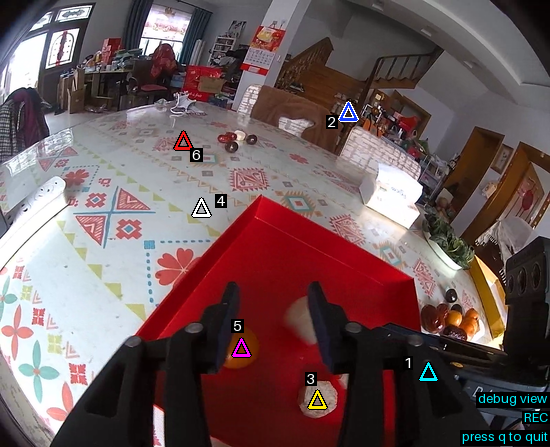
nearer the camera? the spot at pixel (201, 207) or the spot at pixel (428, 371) spot at pixel (428, 371)
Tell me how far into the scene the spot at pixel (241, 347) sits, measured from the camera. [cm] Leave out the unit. 12.4
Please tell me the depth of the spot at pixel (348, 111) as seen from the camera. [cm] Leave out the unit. 286.4
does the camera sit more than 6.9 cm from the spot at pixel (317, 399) yep
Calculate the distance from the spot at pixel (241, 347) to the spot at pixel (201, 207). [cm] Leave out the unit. 18.2
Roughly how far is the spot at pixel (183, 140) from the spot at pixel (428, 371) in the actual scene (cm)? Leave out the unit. 48.2
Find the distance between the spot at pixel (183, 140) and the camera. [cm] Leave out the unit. 38.5
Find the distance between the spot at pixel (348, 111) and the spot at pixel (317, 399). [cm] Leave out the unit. 362.6
